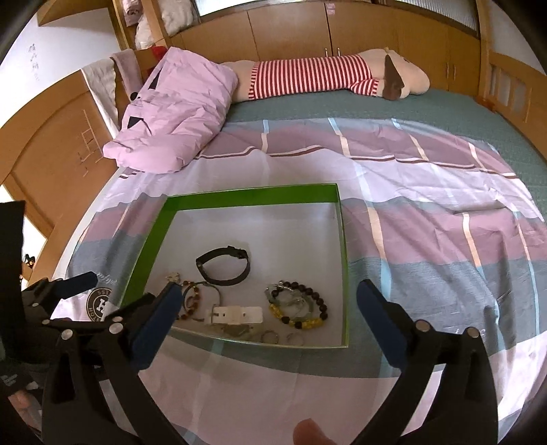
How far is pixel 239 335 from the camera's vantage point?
0.720ft

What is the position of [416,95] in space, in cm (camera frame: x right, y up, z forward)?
(67.2, 58.6, 66.0)

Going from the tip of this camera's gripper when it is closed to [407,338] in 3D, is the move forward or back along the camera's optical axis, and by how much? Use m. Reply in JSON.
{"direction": "back", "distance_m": 0.073}

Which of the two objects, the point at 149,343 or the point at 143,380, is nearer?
the point at 149,343

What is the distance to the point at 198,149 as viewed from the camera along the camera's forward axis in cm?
54.2

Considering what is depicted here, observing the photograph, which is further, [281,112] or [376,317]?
[281,112]

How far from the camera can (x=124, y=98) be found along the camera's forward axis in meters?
0.574

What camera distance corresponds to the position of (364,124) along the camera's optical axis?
0.490 metres

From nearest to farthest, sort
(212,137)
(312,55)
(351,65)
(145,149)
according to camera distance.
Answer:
1. (145,149)
2. (212,137)
3. (351,65)
4. (312,55)

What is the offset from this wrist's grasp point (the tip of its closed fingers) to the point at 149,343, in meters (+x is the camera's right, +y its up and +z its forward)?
(-0.049, -0.012, -0.065)

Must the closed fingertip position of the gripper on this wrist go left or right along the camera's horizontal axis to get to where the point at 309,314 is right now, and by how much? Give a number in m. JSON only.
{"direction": "right", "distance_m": 0.047}

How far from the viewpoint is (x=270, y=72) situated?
723 mm

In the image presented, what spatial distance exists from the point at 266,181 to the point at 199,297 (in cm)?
25.2

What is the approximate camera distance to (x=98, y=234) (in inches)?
16.99

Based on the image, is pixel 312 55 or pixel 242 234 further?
pixel 312 55

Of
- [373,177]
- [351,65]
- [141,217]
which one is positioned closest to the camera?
[373,177]

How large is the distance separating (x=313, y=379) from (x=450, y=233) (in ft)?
0.933

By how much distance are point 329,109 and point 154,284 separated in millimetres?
687

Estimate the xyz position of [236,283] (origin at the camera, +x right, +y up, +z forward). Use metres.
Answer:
(-0.047, -0.085, 0.283)

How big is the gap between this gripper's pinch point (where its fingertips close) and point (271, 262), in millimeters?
167

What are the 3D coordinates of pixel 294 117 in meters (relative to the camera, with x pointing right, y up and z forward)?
(0.076, 0.327, 0.598)

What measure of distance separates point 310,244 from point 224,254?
0.425 feet

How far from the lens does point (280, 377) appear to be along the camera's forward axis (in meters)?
0.194

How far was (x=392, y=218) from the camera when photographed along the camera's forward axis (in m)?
0.292

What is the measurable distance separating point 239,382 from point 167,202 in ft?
0.956

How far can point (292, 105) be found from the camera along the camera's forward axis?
68.1 cm

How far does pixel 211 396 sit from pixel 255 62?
109.5 cm
